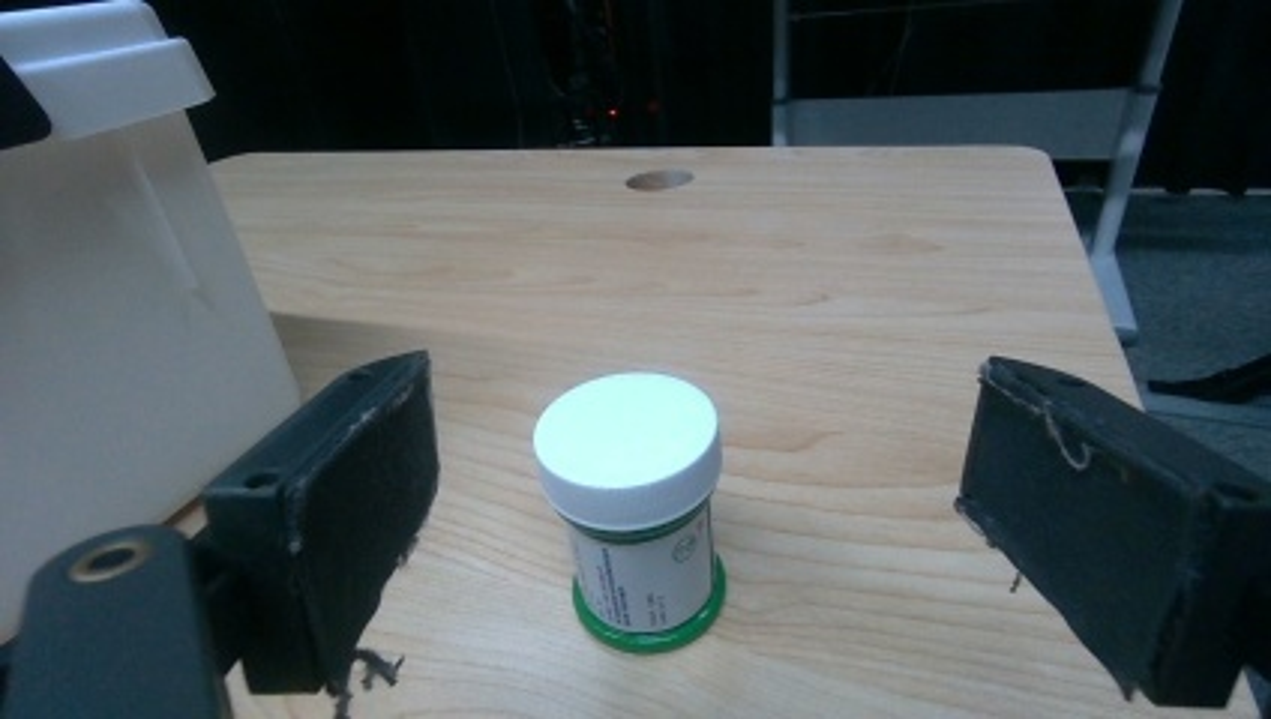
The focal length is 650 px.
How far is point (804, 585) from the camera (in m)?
0.162
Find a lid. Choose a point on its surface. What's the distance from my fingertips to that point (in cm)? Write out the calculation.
Where the fingertips would meet: at (685, 409), depth ≈ 11.2 cm
Lid: at (628, 426), depth ≈ 14.0 cm
Ahead = object depth − fingertip depth = 14.0 − 11.2 = 2.8 cm
Right of the fingertips ≈ -1.0 cm
Down from the fingertips ≈ 0.6 cm
Total distance = √(ahead² + right² + down²) = √(2.8² + (-1.0)² + 0.6²) = 3.0 cm
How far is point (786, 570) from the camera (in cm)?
16.7
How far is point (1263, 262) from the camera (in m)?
1.411
